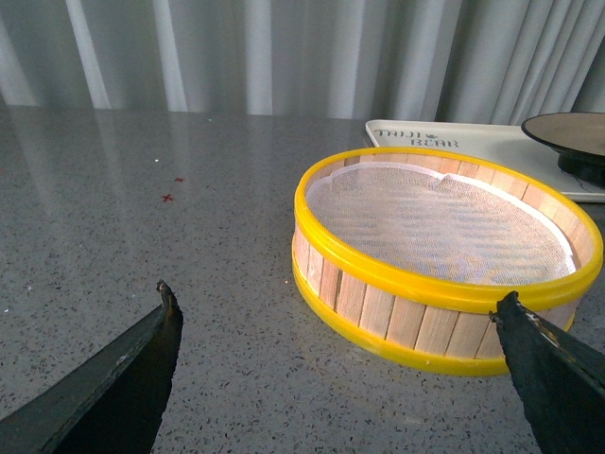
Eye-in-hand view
<question>Am I right that the steamer basket at (423, 322) is wider than 4in?
A) No
B) Yes</question>
<answer>B)</answer>
<question>distance camera the steamer basket at (423, 322)
A) 8in
B) 4in
C) 6in</question>
<answer>A)</answer>
